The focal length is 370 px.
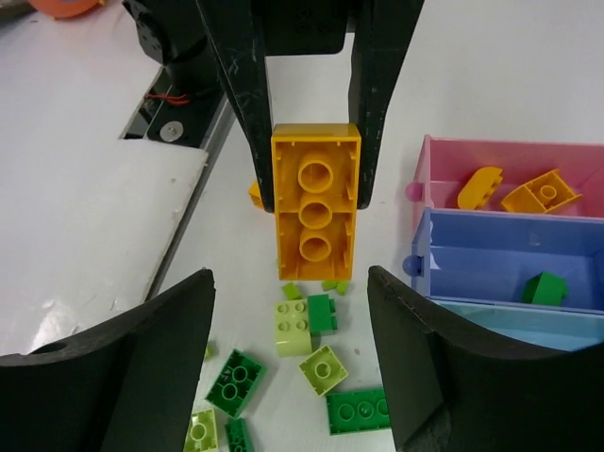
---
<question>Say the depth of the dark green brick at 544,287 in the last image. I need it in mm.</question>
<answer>about 305 mm</answer>
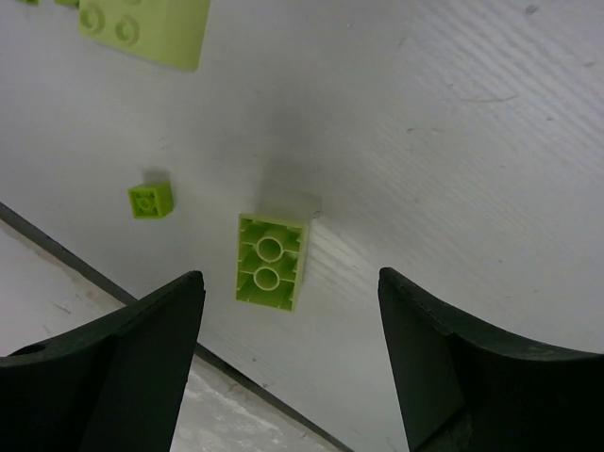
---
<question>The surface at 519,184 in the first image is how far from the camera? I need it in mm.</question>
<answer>about 379 mm</answer>
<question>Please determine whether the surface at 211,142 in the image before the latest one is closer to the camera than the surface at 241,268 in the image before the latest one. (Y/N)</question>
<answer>N</answer>
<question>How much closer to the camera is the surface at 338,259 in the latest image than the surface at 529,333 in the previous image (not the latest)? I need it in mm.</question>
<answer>125 mm</answer>
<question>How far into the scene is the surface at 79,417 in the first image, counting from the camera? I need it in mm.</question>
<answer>about 61 mm</answer>
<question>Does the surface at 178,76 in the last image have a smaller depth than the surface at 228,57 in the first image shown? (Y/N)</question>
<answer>N</answer>
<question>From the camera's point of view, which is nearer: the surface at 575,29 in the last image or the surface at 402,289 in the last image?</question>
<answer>the surface at 402,289 in the last image</answer>
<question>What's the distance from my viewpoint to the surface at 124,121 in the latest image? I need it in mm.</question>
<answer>about 189 mm</answer>
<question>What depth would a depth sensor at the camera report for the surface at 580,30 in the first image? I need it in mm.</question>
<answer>about 459 mm</answer>
